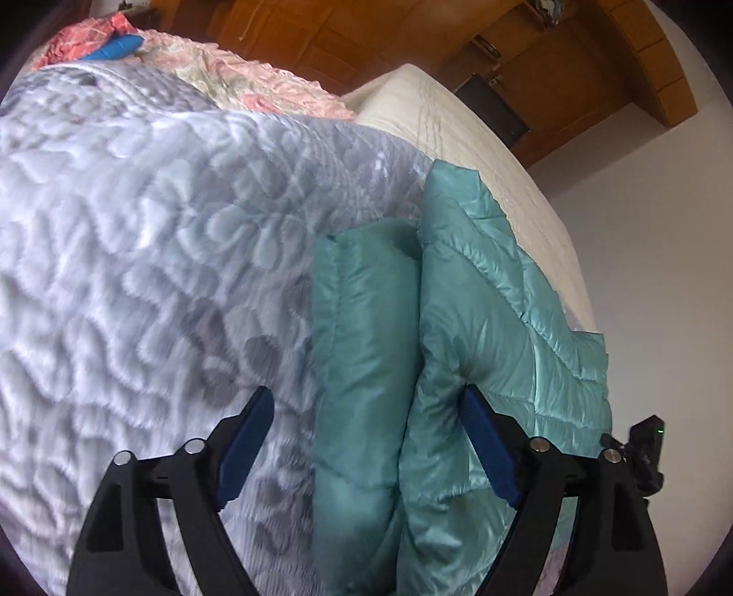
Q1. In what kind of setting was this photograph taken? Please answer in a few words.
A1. On a bed in a bedroom

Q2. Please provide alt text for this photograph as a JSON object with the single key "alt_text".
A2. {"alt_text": "A folded teal padded garment lies on a grey quilted cover, with black gripper fingers with blue pads in the foreground and wooden furniture in the background."}

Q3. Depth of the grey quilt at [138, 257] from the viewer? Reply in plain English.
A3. The camera is 8.0 cm from the grey quilt at [138, 257].

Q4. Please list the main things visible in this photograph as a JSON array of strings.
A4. ["teal padded garment", "grey quilted cover", "black gripper fingers with blue pads", "cream padded headboard or cushion-like surface", "pink and white patterned fabric", "red fabric", "small blue item", "wooden furniture", "pale wall"]

